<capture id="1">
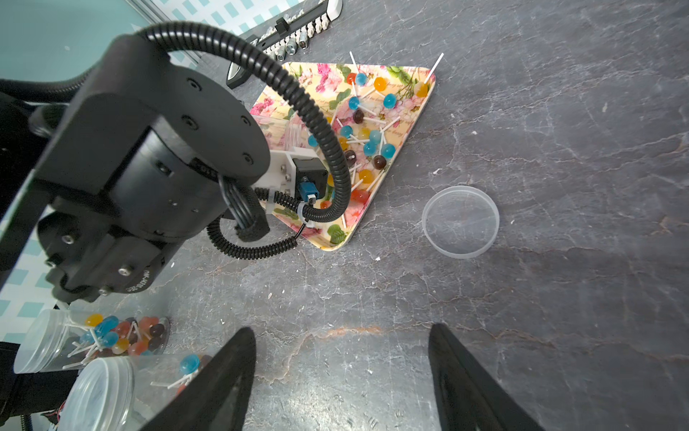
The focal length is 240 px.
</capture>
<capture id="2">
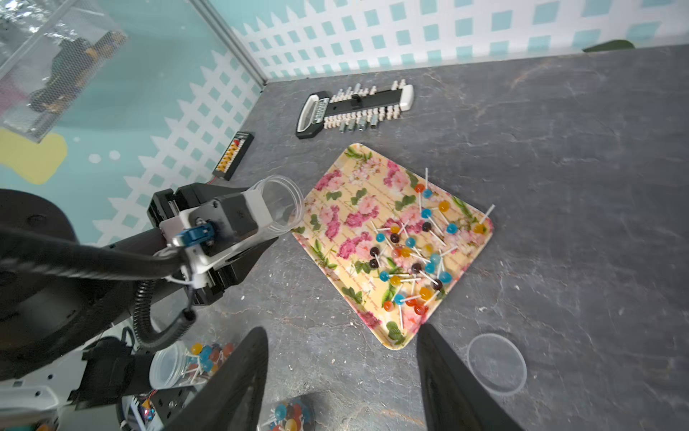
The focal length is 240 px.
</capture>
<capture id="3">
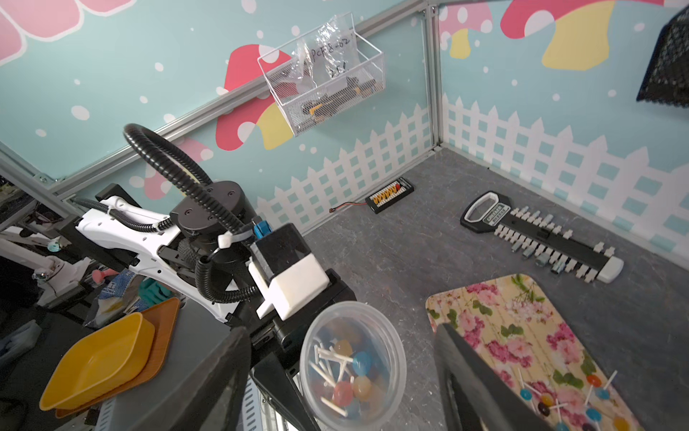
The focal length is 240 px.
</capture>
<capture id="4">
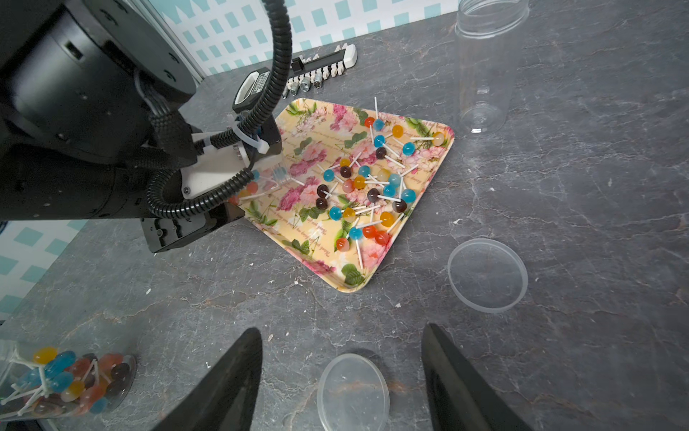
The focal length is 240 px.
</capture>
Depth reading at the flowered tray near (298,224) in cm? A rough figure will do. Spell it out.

thirty centimetres

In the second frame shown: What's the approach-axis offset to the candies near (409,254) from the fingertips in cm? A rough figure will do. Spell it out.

twenty-three centimetres

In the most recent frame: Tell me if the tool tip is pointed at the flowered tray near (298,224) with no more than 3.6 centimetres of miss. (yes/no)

no

